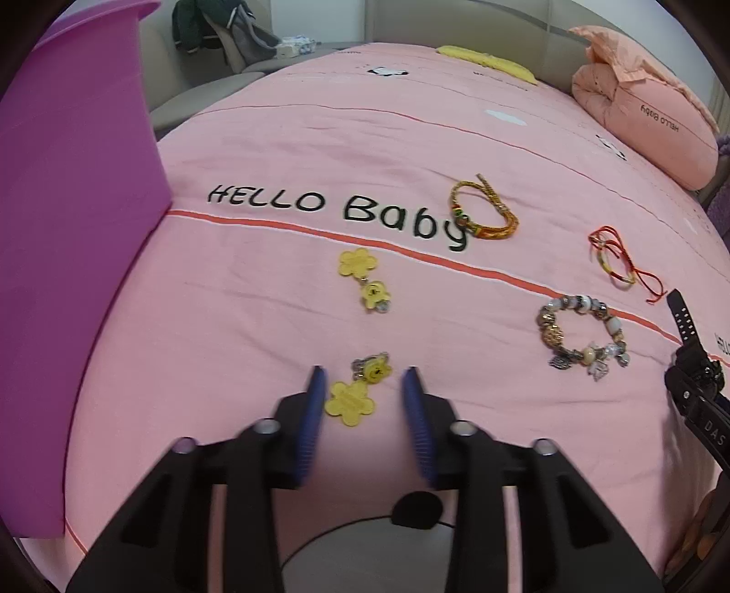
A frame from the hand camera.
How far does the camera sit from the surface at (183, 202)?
18.7 centimeters
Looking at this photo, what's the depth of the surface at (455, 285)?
14.6 centimeters
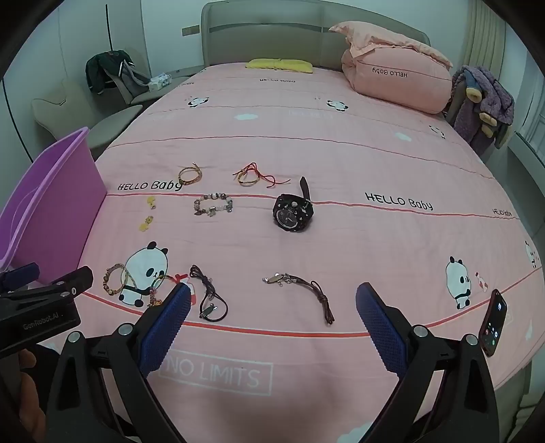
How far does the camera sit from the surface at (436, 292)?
28.3 centimeters
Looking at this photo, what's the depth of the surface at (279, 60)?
115.4 centimeters
